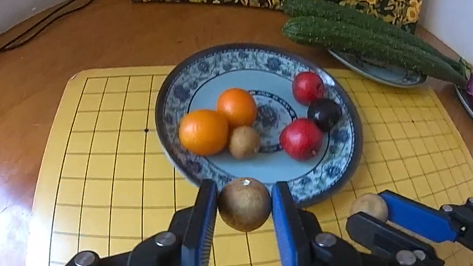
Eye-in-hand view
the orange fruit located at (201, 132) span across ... 3 cm
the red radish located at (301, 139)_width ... 3 cm
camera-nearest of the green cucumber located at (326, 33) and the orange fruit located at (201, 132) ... The orange fruit
